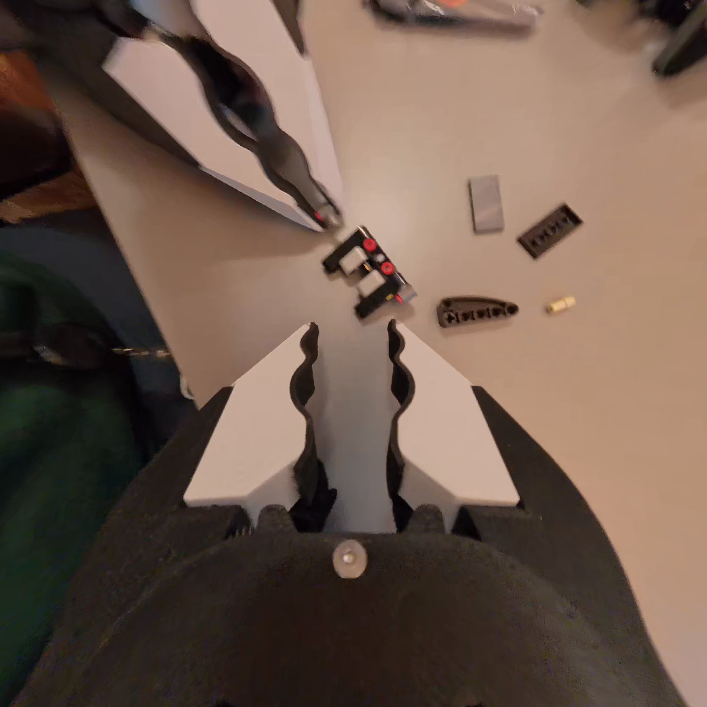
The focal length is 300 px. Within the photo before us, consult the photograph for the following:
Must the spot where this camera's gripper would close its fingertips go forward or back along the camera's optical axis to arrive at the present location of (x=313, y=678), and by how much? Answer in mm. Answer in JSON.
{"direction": "back", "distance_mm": 114}

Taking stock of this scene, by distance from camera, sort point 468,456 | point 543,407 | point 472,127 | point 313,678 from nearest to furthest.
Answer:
point 313,678, point 468,456, point 543,407, point 472,127

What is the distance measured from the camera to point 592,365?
0.15 meters

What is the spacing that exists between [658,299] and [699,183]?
0.07 meters

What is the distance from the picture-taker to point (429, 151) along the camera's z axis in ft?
0.58

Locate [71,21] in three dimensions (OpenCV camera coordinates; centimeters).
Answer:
(-10.0, -11.7, 10.5)

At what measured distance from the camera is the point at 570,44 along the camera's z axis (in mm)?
177

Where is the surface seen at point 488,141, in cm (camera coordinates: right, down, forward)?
(7.9, -12.4, 17.4)

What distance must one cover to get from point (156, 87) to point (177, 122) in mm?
12

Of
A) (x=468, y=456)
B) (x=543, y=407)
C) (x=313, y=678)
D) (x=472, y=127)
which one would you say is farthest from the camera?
(x=472, y=127)

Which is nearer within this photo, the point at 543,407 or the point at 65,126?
the point at 543,407

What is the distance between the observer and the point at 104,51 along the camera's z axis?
11.0 cm

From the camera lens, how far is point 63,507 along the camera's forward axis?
140 millimetres

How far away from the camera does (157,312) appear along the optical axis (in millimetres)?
176

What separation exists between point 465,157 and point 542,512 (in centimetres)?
18.8

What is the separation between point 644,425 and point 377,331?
0.14m

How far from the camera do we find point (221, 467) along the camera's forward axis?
68mm

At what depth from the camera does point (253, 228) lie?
17.8 cm

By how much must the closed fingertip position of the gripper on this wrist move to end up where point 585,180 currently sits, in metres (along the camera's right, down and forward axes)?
(0.130, -0.082, 0.014)

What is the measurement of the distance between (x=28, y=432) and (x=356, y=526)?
0.530 feet

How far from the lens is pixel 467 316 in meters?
0.16

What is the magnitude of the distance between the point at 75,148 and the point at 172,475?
24.9cm

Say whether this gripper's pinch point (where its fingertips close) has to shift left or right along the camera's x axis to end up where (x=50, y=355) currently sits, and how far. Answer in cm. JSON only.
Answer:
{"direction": "left", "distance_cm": 15.4}

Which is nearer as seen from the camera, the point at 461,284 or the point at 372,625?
the point at 372,625

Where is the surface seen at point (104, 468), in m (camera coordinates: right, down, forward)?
(-0.134, 0.062, 0.160)

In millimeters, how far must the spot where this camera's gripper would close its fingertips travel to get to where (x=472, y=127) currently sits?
140

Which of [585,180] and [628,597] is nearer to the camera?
[628,597]
